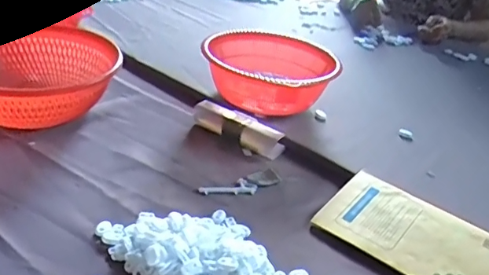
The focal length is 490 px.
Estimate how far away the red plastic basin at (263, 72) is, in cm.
83.5
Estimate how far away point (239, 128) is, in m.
0.757
